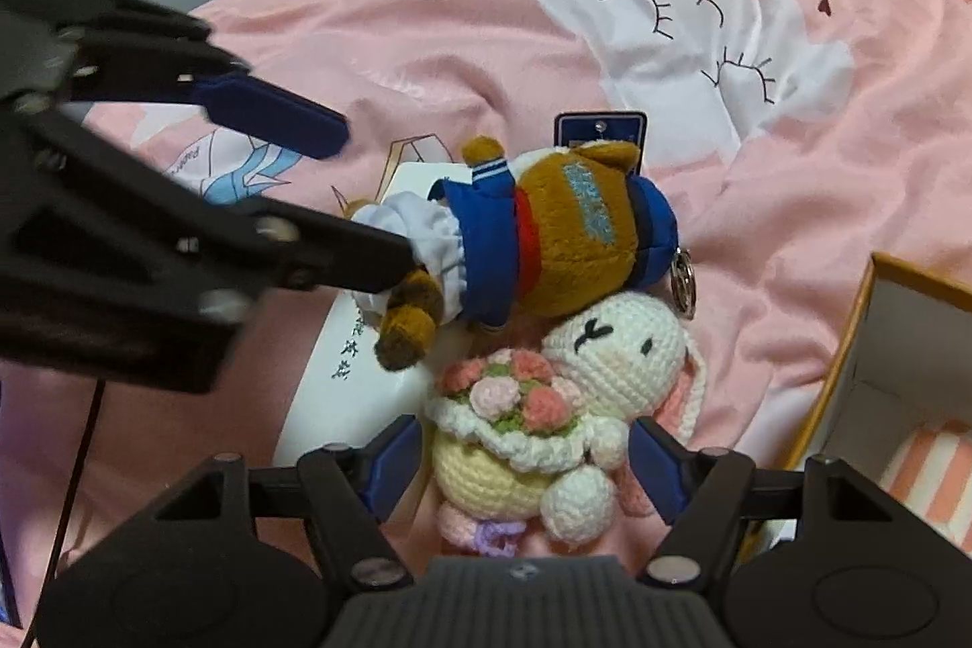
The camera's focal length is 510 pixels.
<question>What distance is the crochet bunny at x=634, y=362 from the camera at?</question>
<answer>About 18.5 cm</answer>
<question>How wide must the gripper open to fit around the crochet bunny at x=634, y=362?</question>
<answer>About 6.6 cm</answer>
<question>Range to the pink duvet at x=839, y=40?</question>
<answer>About 22.6 cm</answer>
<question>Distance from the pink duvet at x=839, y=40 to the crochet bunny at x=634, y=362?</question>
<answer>About 23.4 cm</answer>
